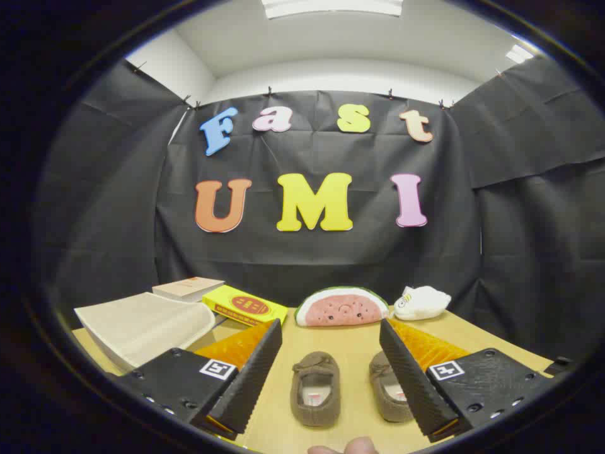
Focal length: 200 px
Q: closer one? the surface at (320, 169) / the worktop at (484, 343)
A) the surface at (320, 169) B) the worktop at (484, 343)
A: B)
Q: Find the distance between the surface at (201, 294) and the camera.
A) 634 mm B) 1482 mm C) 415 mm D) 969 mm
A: A)
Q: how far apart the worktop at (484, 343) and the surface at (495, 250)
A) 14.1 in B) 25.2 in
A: B)
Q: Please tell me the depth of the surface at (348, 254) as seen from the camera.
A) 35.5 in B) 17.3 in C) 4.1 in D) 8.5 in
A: A)
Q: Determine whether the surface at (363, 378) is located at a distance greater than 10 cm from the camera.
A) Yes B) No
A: A)
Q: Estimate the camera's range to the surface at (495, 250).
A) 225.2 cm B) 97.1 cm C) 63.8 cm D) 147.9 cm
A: C)
